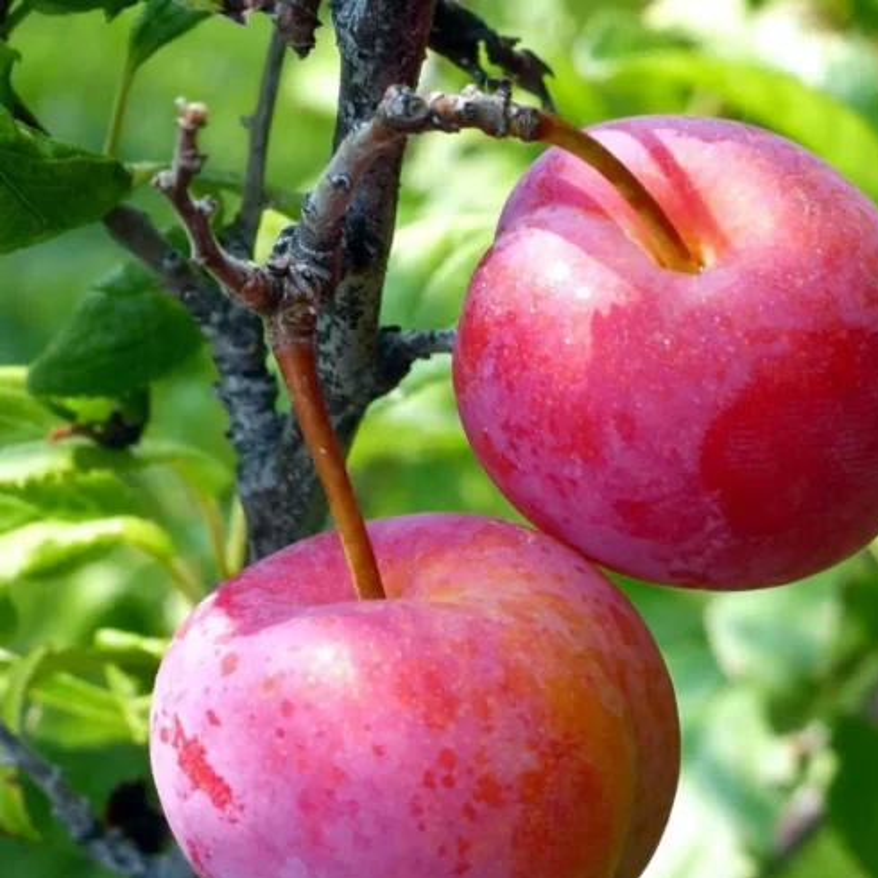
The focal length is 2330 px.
What is the Euclidean distance between the plum stem @ (330, 466) and the pink plum @ (418, 751)? Roughly is fine. Tell me briefly.
approx 27 mm
Find the depth of the plum stem @ (330, 466). Roughly is fine. Answer in a sentence.
I'd say 199 mm.
Calculate the distance from the point at (647, 321) to the point at (692, 296). Roughly is fine. Tell me briefly.
Roughly 4 mm in a straight line.
How far from the camera would you say the pink plum @ (418, 751) is? Roughly is fine. Answer in a sentence.
I'd estimate 188 mm.
Straight-line distance, the point at (568, 577) to the point at (522, 366)? Roughly is fine. Tell me briefly.
Straight line: 20 mm.
What's the distance from my viewpoint to the point at (692, 296)? Roughly is fine. Tell me briefly.
Depth: 195 mm.
